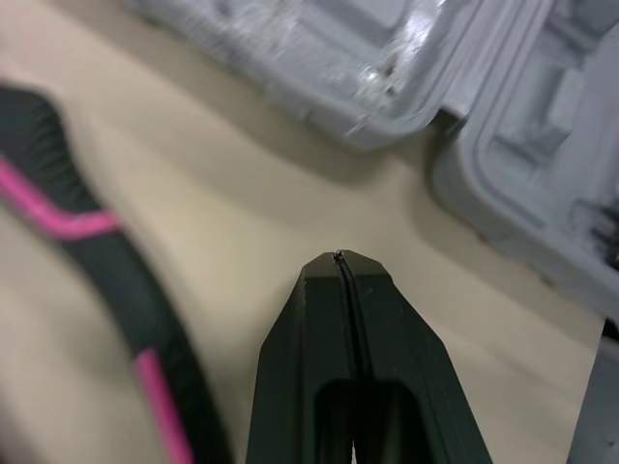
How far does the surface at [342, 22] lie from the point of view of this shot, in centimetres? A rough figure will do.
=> ~10 cm
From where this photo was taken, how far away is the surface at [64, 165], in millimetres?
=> ~85 mm
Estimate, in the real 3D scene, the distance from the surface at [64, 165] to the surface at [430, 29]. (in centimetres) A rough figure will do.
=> ~10 cm
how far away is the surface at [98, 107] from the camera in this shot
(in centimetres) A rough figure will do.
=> ~9 cm
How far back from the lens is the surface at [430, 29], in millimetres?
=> ~108 mm
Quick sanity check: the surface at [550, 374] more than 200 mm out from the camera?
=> no
